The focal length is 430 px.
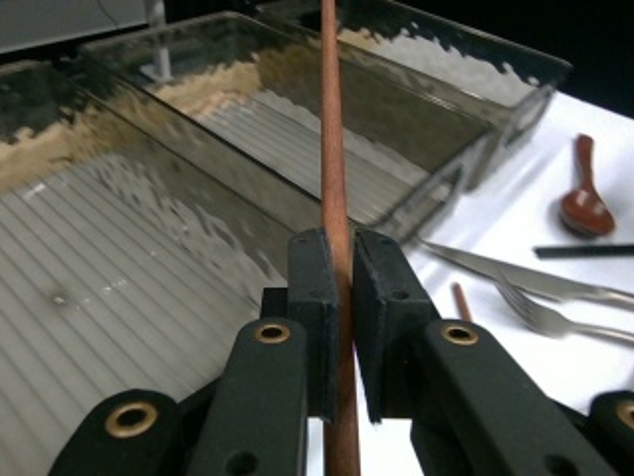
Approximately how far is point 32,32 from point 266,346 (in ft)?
5.071

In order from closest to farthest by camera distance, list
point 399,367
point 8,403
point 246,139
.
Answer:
point 399,367 → point 8,403 → point 246,139

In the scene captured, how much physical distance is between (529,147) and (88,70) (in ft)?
1.310

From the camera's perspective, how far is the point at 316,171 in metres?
0.359

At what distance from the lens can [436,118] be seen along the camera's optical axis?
317 mm

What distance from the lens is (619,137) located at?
470 millimetres

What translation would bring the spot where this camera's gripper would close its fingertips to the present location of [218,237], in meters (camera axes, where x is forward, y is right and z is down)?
(0.124, -0.061, -0.007)

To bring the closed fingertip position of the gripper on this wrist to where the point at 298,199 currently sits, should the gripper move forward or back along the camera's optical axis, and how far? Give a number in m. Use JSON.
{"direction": "forward", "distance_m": 0.104}

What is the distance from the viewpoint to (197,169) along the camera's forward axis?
219 millimetres

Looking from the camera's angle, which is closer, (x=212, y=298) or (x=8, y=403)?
(x=8, y=403)

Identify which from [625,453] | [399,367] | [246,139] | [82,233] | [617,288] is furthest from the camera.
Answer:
[246,139]

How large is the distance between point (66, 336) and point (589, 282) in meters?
0.336

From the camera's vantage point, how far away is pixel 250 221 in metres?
0.209

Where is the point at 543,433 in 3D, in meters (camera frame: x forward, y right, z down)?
(0.052, 0.027, 0.023)

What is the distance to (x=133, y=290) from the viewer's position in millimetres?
247

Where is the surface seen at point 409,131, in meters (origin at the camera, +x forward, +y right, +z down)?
(0.342, 0.072, -0.084)

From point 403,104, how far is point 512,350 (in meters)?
0.192

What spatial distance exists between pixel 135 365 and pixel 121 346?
0.015 meters

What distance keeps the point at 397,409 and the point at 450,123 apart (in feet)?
0.884

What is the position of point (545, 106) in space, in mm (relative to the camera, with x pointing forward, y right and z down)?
(405, 212, -123)

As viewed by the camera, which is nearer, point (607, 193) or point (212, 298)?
point (212, 298)

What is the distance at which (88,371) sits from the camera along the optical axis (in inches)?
8.26

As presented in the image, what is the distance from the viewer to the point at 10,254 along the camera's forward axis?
254mm

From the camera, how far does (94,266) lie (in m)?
0.255

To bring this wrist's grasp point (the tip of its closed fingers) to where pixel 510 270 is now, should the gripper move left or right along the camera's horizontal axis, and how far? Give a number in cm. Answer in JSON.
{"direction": "right", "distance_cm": 12.5}

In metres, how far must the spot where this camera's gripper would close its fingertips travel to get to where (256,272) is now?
0.123

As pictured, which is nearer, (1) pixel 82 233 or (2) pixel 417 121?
(1) pixel 82 233
